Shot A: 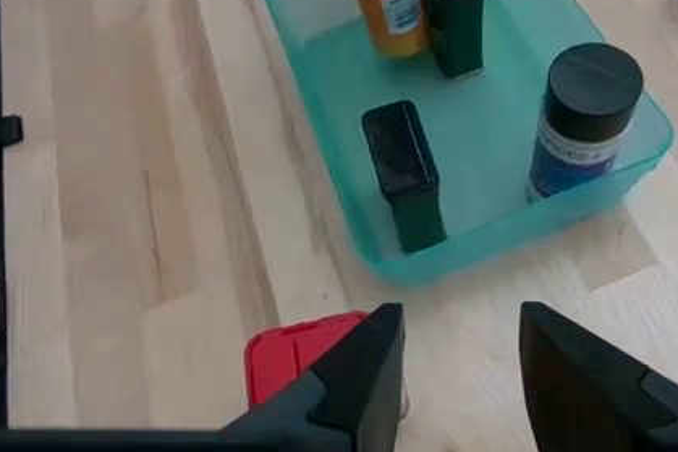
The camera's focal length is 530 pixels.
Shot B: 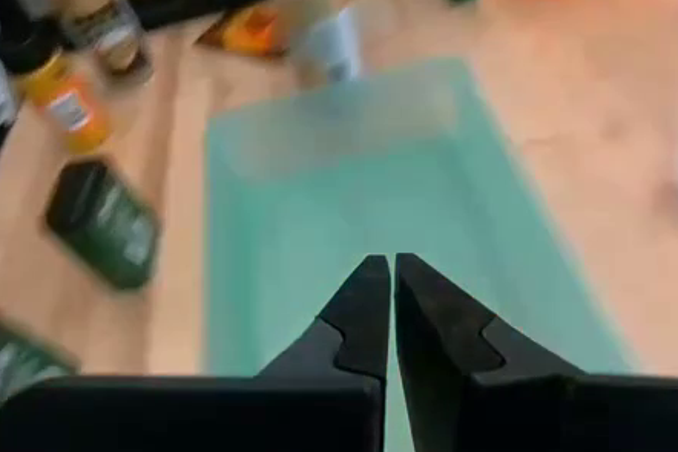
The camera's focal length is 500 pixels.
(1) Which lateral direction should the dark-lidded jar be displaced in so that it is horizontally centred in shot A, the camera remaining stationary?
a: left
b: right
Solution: a
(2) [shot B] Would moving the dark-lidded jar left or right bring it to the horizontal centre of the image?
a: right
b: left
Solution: a
